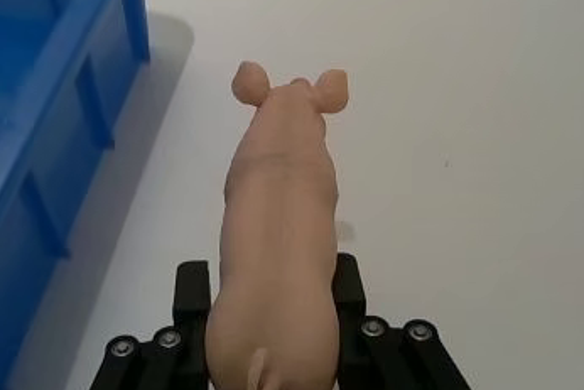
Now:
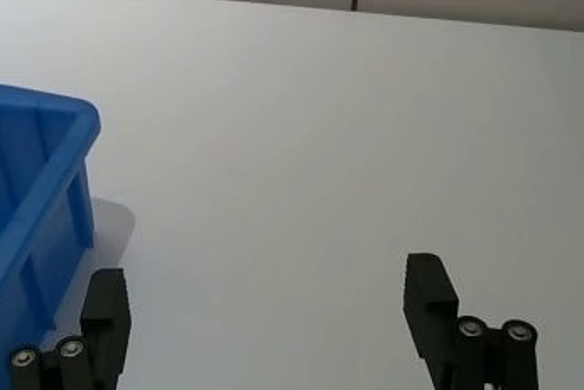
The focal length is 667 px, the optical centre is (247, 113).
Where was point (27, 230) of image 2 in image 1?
[87, 23]
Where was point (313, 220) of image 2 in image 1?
[393, 39]
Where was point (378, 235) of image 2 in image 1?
[468, 57]
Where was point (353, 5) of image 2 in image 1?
out of view
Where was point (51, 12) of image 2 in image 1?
out of view
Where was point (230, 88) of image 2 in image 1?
out of view
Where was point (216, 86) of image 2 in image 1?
out of view
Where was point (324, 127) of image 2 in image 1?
out of view
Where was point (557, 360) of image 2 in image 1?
out of view
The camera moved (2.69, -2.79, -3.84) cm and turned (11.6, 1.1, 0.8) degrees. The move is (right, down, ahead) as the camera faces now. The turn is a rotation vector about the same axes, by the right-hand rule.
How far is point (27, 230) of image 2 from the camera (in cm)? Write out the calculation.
Same point in image 1: (87, 23)
Lens distortion: small
With the camera's turn undone = (87, 23) rotated by (-11.6, -1.1, -0.8) degrees = (74, 161)
Shift in y = 161 − 230 = -69 px
Pixels from centre = 161 − 113 = 48 px
Depth = (focal length × move down − pixels from centre × move ahead) ÷ shift = (667 × (-2.79) − 48 × (-3.84)) ÷ (-69) = (-1860.93 − (-184.32)) ÷ (-69) = -1676.61 ÷ (-69) = 24.3 cm
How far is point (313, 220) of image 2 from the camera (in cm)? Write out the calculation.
Same point in image 1: (393, 39)
Lens distortion: small
With the camera's turn undone = (393, 39) rotated by (-11.6, -1.1, -0.8) degrees = (379, 173)
Shift in x = 379 − 313 = 66 px
Pixels from centre = 379 − 247 = 132 px
Depth = (focal length × move right − pixels from centre × move ahead) ÷ shift = (667 × 2.69 − 132 × (-3.84)) ÷ 66 = (1794.23 − (-506.88)) ÷ 66 = 2301.11 ÷ 66 = 34.9 cm
